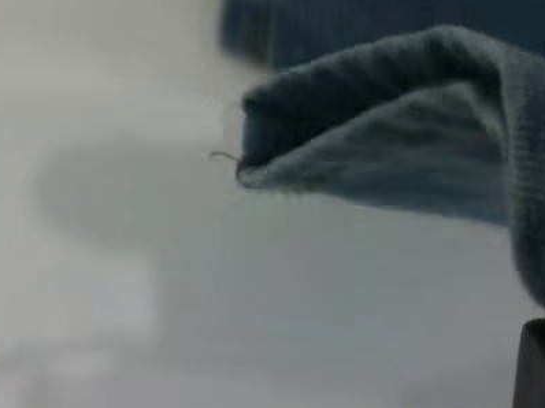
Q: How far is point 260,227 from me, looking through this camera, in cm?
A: around 24.2 cm
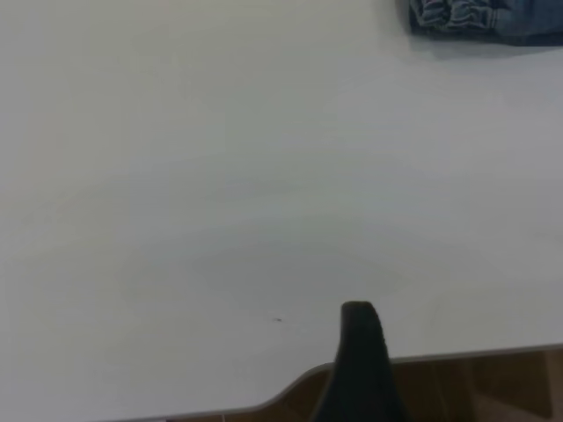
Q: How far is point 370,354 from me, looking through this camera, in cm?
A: around 10.1 cm
